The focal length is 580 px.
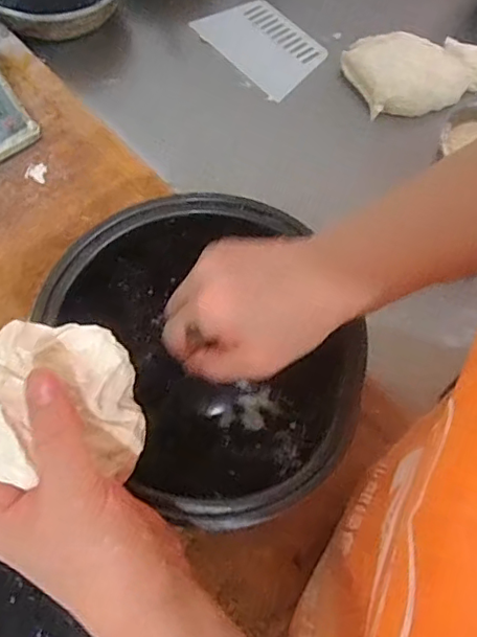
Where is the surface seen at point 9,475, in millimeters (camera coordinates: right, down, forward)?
(-113, 76, 296)

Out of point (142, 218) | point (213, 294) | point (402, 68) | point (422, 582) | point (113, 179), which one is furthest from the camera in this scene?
point (402, 68)

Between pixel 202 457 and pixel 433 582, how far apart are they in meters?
0.27

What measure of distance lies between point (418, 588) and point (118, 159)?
501mm

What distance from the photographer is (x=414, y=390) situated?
0.58m

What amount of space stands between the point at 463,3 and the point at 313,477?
0.78m

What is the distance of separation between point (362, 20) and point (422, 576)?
878mm

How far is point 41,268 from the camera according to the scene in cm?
55.2

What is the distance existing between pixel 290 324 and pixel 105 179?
0.34 meters

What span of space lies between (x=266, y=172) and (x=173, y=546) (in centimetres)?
53.9

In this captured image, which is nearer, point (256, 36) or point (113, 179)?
point (113, 179)

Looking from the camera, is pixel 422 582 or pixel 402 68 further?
pixel 402 68

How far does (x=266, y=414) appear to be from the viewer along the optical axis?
19.13 inches

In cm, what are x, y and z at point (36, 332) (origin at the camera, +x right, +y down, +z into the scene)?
(-11.2, 0.6, 32.3)

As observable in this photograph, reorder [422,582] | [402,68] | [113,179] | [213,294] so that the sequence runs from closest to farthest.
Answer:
[422,582] < [213,294] < [113,179] < [402,68]

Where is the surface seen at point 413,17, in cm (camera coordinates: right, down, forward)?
(27.5, -47.3, 86.8)

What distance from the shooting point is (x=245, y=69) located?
0.72 metres

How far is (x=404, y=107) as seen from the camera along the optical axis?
0.71 metres

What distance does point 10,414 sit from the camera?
11.73 inches

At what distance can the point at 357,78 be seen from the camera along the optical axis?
28.14 inches

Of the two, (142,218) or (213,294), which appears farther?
(142,218)

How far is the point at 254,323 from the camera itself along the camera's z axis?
1.148ft

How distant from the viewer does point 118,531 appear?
279 millimetres
